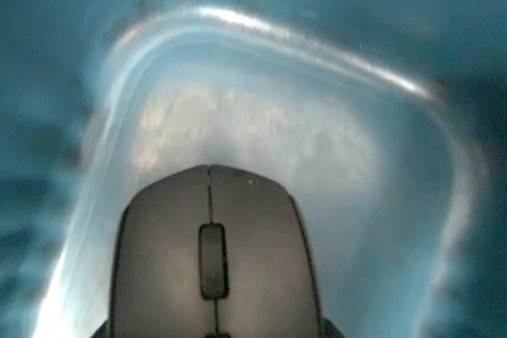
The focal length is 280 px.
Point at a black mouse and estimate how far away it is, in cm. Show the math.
Pixel: (215, 320)
Edge pixels: (110, 297), (317, 297)
Apparent size = 317 − 110 = 207 px
Real size ≈ 4.9 cm
Depth = focal length × real size / apparent size = 280 × 4.9 / 207 = 6.6 cm
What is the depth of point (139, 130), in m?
0.099
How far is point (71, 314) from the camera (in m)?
0.100
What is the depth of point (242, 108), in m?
0.100
